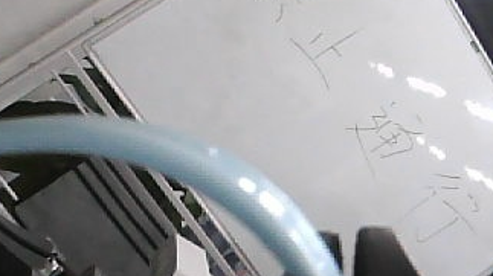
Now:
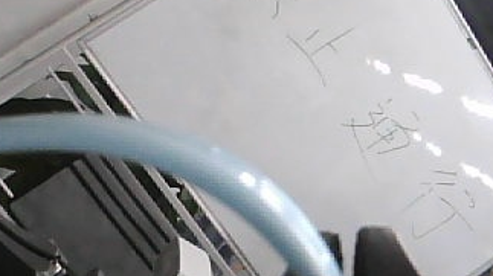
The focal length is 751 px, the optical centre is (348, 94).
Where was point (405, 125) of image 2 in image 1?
[408, 129]
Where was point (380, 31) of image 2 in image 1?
[384, 34]
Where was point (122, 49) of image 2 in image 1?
[127, 52]
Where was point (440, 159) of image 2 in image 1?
[443, 163]
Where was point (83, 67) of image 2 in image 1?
[87, 71]
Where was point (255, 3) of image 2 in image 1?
[259, 6]
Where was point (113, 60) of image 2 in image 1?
[117, 63]
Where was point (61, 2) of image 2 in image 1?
[65, 5]
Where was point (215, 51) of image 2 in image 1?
[219, 54]
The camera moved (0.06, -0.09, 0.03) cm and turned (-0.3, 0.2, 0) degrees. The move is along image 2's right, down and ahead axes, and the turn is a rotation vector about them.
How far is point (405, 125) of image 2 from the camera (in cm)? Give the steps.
Same point in image 1: (408, 129)
Lens distortion: small
Corrected for the turn = (408, 129) rotated by (0.3, -0.2, 0) degrees = (405, 125)
Disparity in x = 405 - 405 = 0 px, too small to triangulate
Estimated depth: about 207.5 cm
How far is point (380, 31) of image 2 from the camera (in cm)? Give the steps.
Same point in image 1: (384, 34)
Lens distortion: small
Corrected for the turn = (384, 34) rotated by (0.3, -0.2, 0) degrees = (381, 30)
Disparity in x = 381 - 380 = 1 px, too small to triangulate
Estimated depth: about 202.5 cm
